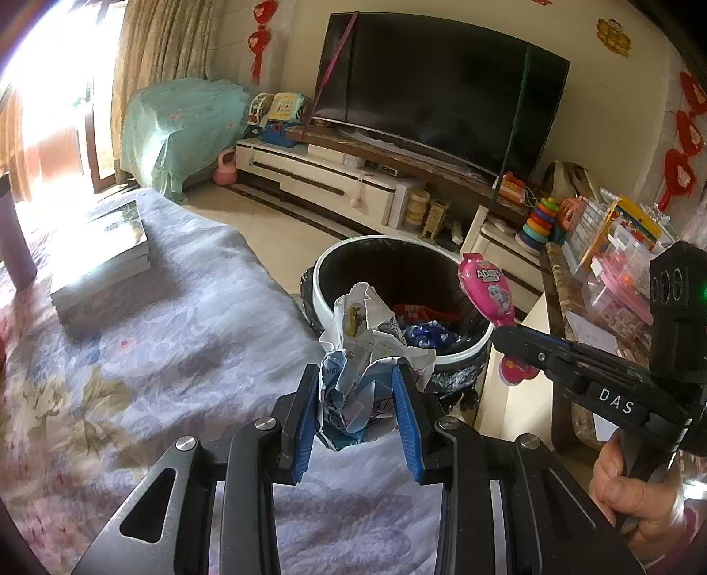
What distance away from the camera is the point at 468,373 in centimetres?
22.3

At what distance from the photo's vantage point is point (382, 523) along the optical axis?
5.10 inches

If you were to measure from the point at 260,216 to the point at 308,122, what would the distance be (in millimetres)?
549

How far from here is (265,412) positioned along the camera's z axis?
170mm

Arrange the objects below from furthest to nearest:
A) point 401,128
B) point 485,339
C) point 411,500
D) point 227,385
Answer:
1. point 401,128
2. point 485,339
3. point 227,385
4. point 411,500

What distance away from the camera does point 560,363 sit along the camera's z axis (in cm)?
9.8

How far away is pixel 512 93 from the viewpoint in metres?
0.713

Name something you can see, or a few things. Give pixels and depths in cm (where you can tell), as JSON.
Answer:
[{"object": "crowded side shelf", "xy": [618, 283]}, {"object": "crumpled paper wrapper", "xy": [363, 350], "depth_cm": 10.6}, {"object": "tabletop", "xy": [146, 354], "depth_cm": 17.5}]

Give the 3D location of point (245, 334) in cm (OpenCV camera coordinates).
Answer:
(-8.8, 2.5, 21.0)

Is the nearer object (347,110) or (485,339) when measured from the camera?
(485,339)

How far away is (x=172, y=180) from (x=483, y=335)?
1.677 meters

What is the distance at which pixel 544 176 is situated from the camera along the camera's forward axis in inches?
40.46

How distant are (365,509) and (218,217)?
1.427 m

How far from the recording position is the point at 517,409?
1.877 feet

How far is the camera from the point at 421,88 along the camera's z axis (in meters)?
0.897

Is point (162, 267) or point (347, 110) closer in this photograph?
point (162, 267)

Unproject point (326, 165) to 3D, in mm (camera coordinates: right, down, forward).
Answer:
(-130, -634, 1157)

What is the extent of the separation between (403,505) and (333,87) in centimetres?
153.8
